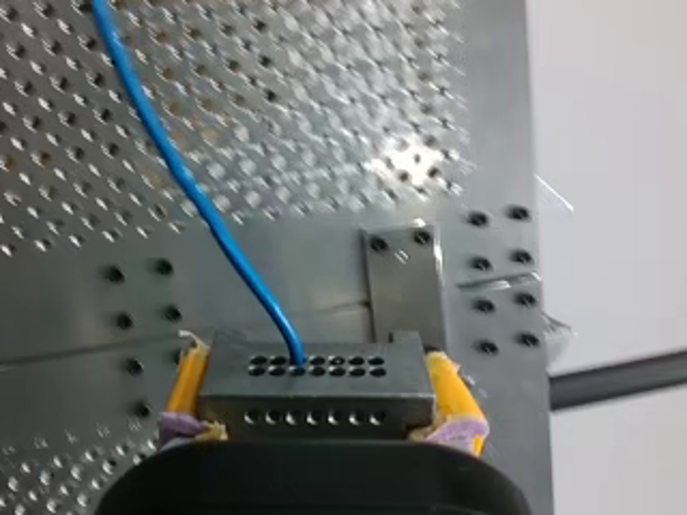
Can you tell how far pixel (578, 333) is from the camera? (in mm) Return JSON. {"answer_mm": 497}
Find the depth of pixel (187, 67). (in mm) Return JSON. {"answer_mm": 385}
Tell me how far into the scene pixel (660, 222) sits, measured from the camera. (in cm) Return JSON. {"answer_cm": 48}
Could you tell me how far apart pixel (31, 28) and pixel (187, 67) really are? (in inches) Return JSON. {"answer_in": 3}
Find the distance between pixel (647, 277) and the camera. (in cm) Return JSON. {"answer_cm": 49}
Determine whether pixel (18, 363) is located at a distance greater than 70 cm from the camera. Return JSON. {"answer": false}
